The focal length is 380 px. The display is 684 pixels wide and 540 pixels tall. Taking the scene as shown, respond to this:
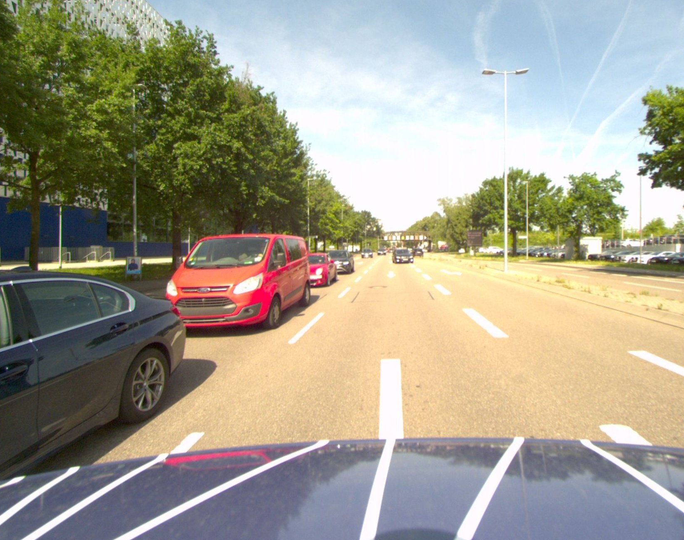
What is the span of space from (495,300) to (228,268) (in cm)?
737

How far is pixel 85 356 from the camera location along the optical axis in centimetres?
321

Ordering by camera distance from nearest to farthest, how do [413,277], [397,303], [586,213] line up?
[397,303]
[413,277]
[586,213]

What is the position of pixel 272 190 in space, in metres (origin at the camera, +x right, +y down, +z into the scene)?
(-5.50, -6.63, 32.44)

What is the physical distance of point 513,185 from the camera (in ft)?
182

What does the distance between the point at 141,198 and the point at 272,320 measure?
59.8ft

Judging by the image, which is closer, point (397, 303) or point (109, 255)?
point (397, 303)

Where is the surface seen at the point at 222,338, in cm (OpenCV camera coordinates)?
(-224, 131, 786)

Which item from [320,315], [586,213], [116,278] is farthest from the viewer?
[586,213]

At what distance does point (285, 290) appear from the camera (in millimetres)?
8555

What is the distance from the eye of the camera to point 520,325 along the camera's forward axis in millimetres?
7349

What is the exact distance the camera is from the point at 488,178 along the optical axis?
189ft

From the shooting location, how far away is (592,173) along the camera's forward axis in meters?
33.3

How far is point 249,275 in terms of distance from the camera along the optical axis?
7338 millimetres

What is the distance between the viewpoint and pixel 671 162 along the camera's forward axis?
17.6m

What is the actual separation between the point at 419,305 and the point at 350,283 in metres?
7.96

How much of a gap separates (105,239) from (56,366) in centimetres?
4290

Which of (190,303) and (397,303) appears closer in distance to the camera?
(190,303)

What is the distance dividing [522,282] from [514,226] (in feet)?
151

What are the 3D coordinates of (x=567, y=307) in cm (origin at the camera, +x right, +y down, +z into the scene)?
(585, 97, 914)

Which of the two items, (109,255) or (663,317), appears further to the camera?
(109,255)

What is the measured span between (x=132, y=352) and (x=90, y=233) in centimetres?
4085

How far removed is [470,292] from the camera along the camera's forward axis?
1269 cm
